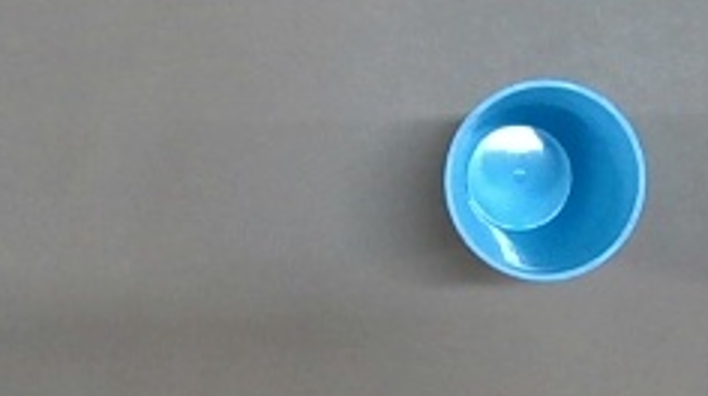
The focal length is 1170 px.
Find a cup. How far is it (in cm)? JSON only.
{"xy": [544, 163], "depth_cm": 57.1}
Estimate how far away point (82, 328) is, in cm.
59.0
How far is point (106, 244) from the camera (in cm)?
58.7
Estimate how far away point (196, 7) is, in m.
0.58
